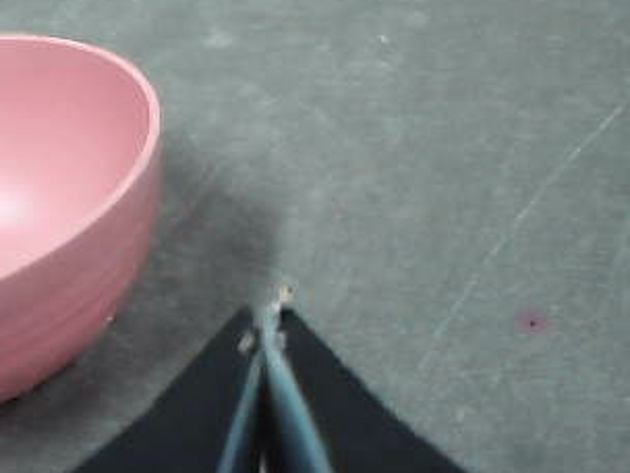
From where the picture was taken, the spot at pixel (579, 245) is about 32.9 cm away.
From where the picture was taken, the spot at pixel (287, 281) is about 32.5 cm away.
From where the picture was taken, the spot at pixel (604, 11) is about 46.4 cm away.
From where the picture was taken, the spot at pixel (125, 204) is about 25.0 cm away.
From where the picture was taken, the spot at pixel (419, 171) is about 37.0 cm away.
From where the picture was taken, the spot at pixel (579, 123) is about 38.8 cm away.
